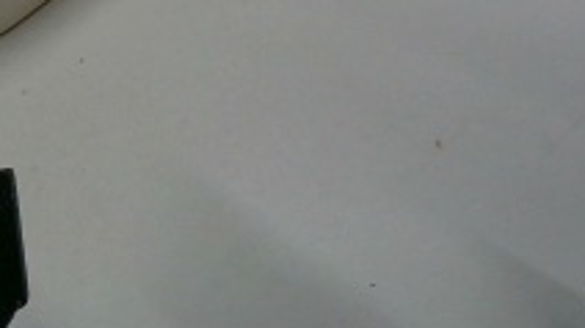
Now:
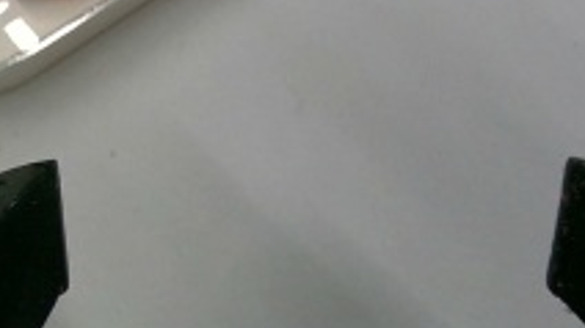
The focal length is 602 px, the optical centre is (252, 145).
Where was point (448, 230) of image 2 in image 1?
[387, 54]
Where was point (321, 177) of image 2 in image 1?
[263, 39]
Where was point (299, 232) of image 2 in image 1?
[244, 83]
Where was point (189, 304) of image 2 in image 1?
[144, 154]
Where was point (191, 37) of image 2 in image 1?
out of view
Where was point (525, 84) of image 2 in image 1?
out of view
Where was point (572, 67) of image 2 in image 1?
out of view
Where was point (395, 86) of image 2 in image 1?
out of view
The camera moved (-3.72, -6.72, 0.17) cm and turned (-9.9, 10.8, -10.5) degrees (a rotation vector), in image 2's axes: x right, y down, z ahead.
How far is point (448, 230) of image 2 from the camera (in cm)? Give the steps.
In image 1: (387, 54)
Lens distortion: small
Without the rotation = (387, 54) rotated by (9.9, -10.8, 10.5) degrees = (299, -35)
Parallax in y = -35 − 230 = -265 px
Pixels from centre = -35 − 145 = -180 px
Depth = (focal length × move down − pixels from centre × move ahead) / parallax = (602 × (-6.72) − (-180) × 0.17) / (-265) = (-4045.44 − (-30.6)) / (-265) = -4014.84 / (-265) = 15.2 cm
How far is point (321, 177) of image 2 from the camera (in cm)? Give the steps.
In image 1: (263, 39)
Lens distortion: small
Without the rotation = (263, 39) rotated by (9.9, -10.8, 10.5) degrees = (177, -81)
Parallax in y = -81 − 177 = -258 px
Pixels from centre = -81 − 145 = -226 px
Depth = (focal length × move down − pixels from centre × move ahead) / parallax = (602 × (-6.72) − (-226) × 0.17) / (-258) = (-4045.44 − (-38.42)) / (-258) = -4007.02 / (-258) = 15.5 cm
